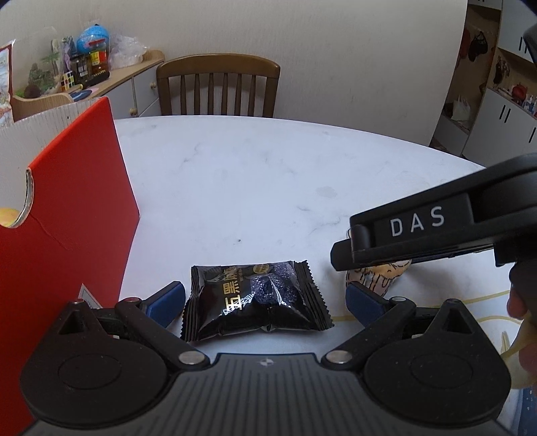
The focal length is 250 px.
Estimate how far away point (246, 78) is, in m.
0.832
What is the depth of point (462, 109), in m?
1.874
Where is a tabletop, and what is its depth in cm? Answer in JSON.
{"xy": [255, 181], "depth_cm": 24.7}
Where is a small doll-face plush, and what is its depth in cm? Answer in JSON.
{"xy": [383, 275], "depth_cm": 14.1}
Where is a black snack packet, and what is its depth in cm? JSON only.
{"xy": [257, 300], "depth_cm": 12.8}
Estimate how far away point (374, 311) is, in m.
0.099
